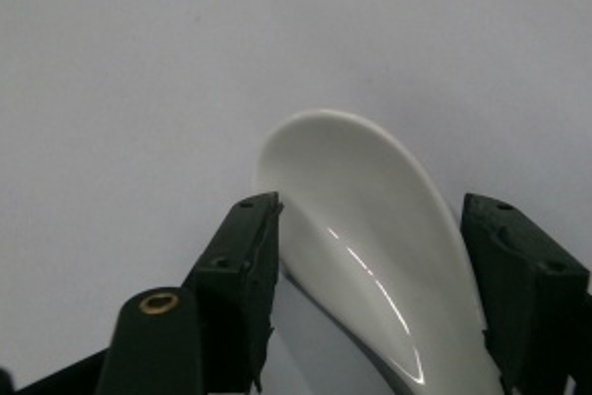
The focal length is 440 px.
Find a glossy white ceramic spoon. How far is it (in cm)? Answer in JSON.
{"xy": [371, 243], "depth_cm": 9.3}
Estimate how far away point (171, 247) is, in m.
0.113
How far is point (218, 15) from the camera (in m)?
0.144
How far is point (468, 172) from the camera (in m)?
0.117
